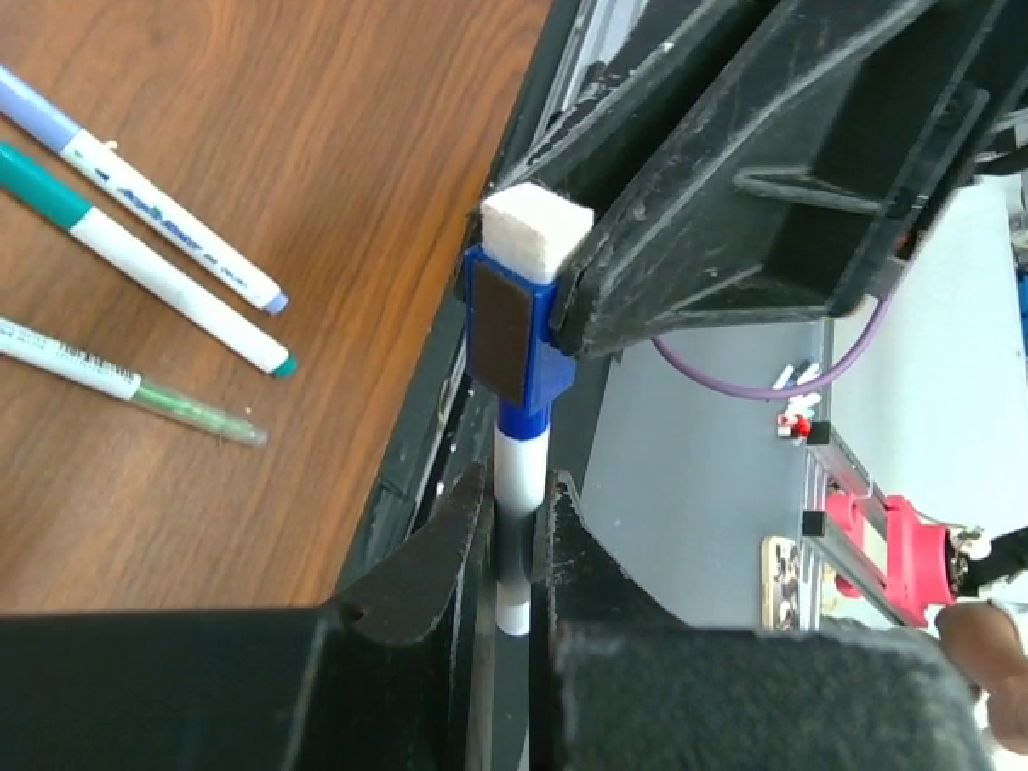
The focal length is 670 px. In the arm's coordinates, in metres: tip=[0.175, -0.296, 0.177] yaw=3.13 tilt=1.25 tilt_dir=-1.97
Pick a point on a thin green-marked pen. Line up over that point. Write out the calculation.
Thin green-marked pen: pixel (43, 353)
Where the gripper would land: (203, 496)
Gap right in the picture: about -0.061 m
Gap up in the picture: about 0.044 m
Picture right, in the arm's axes = (cos(yaw), sin(yaw)) = (cos(3.13), sin(3.13)) = (-1.000, 0.012)
Picture up, in the arm's axes = (-sin(yaw), cos(yaw)) = (-0.012, -1.000)
Move = gap right * picture right + gap up * picture up = -0.061 * (-1.000, 0.012) + 0.044 * (-0.012, -1.000) = (0.060, -0.045) m
Goal = tip + move = (0.175, -0.296) + (0.060, -0.045) = (0.235, -0.341) m
Distance to move = sqrt(0.060^2 + (-0.045)^2) = 0.075 m
Already lined up (within 0.02 m)? 0.075 >= 0.02, so no
